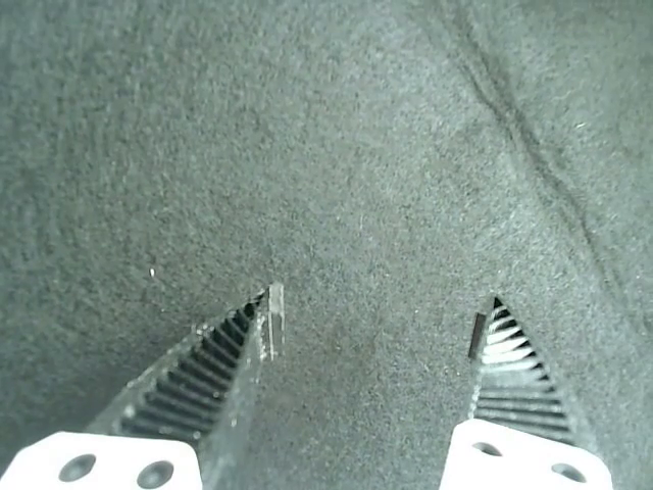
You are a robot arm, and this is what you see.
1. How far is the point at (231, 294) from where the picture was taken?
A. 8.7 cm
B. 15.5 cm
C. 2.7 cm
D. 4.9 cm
B
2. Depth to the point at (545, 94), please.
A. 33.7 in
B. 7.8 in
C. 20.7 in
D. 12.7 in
B
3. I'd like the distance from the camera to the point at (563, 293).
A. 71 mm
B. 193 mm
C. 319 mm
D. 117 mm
B
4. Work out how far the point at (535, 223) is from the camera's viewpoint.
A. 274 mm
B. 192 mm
B
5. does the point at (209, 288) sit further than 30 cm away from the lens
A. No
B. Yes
A
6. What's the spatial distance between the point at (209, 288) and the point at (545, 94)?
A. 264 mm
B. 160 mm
B
